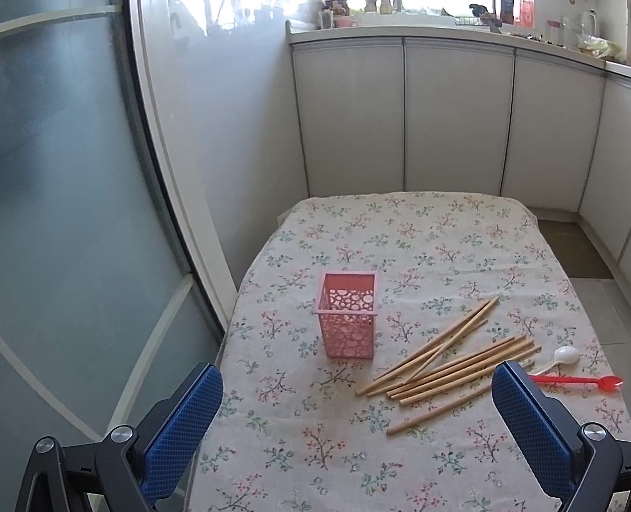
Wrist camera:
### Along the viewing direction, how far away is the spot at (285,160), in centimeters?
111 cm

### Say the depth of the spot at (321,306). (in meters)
0.41 m

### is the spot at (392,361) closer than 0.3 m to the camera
no

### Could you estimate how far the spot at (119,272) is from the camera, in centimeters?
31 cm

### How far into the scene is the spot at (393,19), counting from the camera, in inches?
51 in

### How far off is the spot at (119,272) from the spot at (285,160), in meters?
0.87 m

